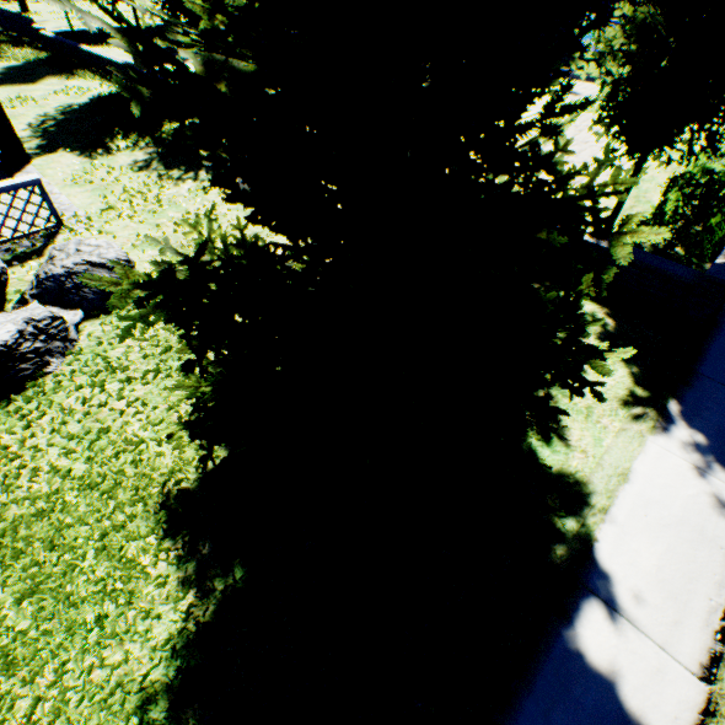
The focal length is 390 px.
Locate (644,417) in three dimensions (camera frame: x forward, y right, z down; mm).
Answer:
(5283, 3715, 718)

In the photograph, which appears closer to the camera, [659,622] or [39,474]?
[659,622]

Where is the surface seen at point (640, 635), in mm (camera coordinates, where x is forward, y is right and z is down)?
(3602, 2482, 2443)

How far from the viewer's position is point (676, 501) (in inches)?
177

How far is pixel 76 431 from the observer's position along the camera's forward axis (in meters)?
4.84

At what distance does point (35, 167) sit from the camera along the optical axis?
1050 cm

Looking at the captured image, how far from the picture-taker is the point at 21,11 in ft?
107

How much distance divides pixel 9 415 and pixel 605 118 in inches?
406

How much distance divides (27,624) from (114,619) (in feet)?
2.54

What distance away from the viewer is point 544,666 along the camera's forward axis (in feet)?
11.2

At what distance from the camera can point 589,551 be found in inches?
161

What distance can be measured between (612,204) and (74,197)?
13345 millimetres

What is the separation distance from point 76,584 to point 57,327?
12.4 ft

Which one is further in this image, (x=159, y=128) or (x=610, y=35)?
(x=159, y=128)

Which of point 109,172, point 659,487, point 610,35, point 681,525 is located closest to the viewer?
point 681,525

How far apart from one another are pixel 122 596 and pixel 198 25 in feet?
55.9

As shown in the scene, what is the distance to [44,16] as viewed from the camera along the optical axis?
3174 cm

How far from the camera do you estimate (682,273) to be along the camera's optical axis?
6457 millimetres

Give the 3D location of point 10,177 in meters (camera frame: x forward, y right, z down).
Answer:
(10.01, -9.20, -4.83)

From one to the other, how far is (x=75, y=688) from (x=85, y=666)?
5.7 inches

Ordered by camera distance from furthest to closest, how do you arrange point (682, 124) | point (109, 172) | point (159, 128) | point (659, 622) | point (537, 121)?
point (159, 128) → point (109, 172) → point (682, 124) → point (659, 622) → point (537, 121)

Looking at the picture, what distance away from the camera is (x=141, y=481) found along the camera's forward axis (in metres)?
4.46

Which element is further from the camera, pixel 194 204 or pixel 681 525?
pixel 194 204
